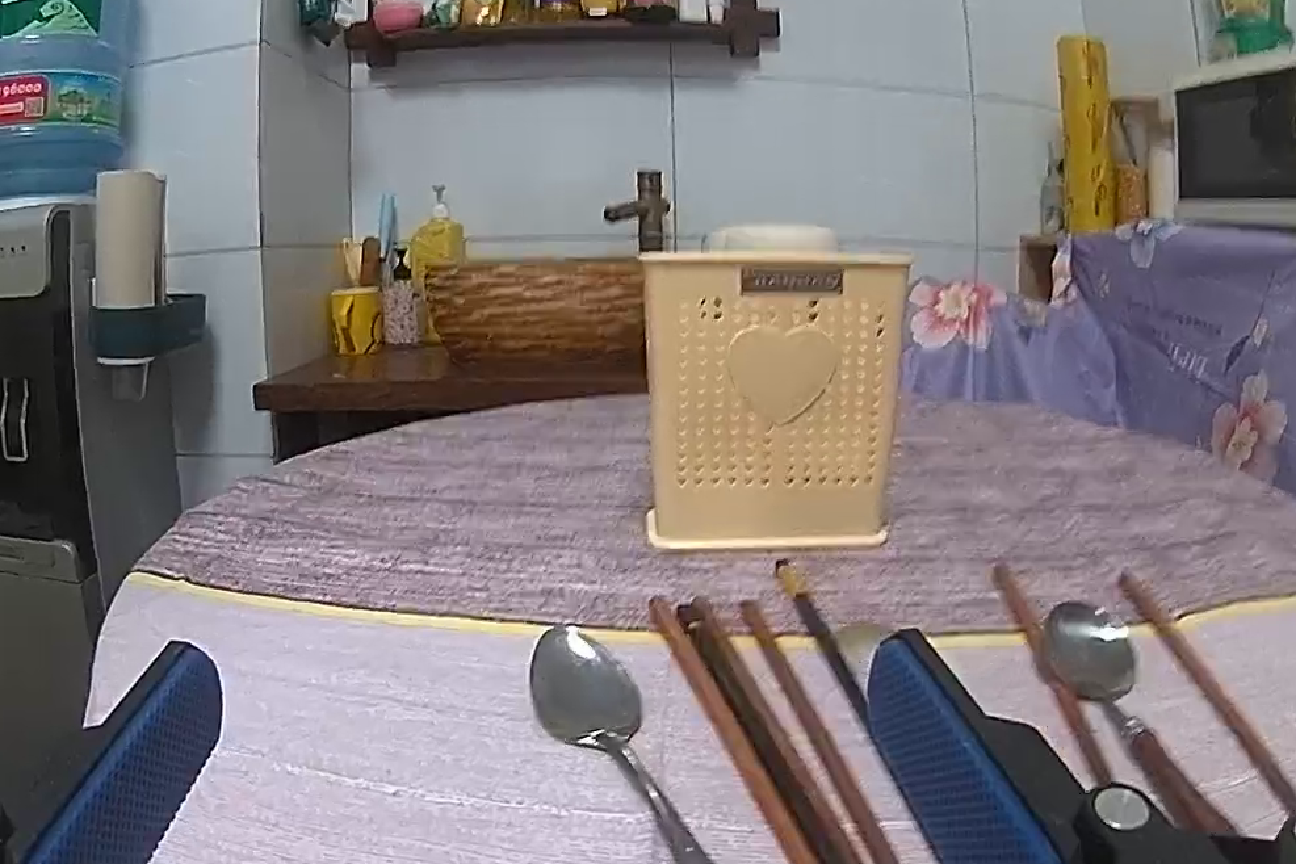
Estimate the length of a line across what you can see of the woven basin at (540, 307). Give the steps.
Physical size ~ 13.2 cm
Edges: (535, 260), (535, 361)
Size in pixels = 361 - 260 = 101 px
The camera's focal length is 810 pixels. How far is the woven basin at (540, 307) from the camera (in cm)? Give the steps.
Depth = focal length * physical size / size in pixels = 810 * 13.2 / 101 = 105.9 cm
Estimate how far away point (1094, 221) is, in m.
1.12
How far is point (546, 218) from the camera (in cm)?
141.5
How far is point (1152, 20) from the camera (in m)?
1.01
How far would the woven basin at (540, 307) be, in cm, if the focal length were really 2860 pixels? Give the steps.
Depth = focal length * physical size / size in pixels = 2860 * 13.2 / 101 = 373.8 cm
